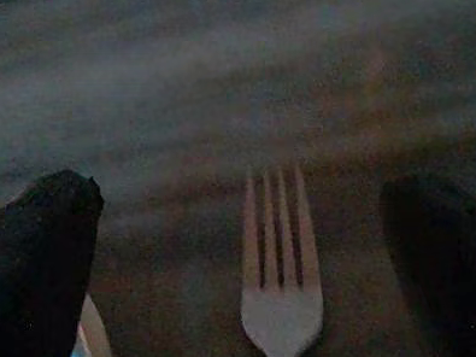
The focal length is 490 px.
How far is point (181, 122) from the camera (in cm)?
20.1
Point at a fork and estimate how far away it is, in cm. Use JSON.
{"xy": [281, 298], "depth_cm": 13.0}
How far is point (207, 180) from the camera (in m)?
0.172
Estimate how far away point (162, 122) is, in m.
0.204
